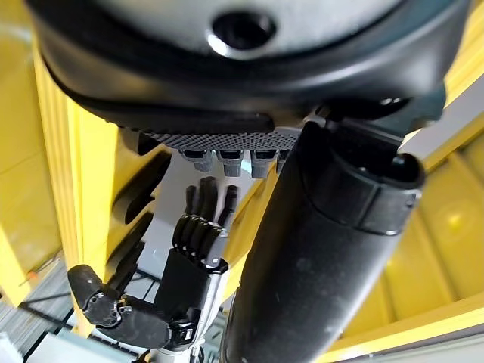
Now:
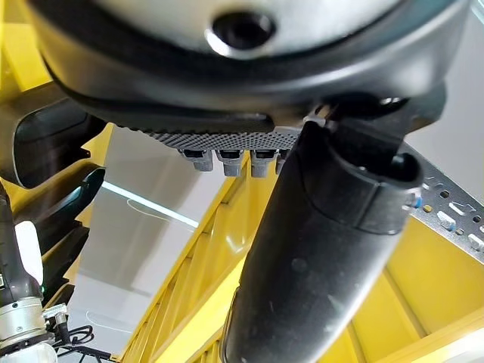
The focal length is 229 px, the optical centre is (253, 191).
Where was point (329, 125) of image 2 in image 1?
on the gripper
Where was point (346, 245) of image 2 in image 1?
on the gripper
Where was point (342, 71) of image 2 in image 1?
on the gripper
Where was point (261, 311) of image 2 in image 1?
on the gripper
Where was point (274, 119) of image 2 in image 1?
on the gripper
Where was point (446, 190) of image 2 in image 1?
out of view
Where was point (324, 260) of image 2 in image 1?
on the gripper
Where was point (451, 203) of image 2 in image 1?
out of view
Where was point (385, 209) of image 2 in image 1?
on the gripper
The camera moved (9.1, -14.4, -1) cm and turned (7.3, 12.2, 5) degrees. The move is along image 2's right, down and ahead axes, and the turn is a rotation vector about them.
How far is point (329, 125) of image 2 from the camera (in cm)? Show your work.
In image 1: it moves with the camera, so can't triangulate
Depth by eye: about 5.6 cm
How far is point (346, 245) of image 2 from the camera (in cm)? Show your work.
In image 1: it moves with the camera, so can't triangulate
Depth by eye: about 6.1 cm
